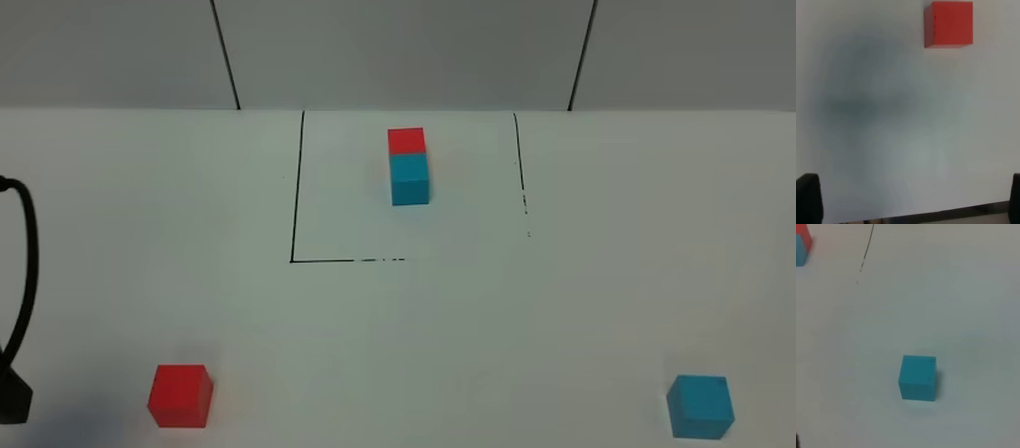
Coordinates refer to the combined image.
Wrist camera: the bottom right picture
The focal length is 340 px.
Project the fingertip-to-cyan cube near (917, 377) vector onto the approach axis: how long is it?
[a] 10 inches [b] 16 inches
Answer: a
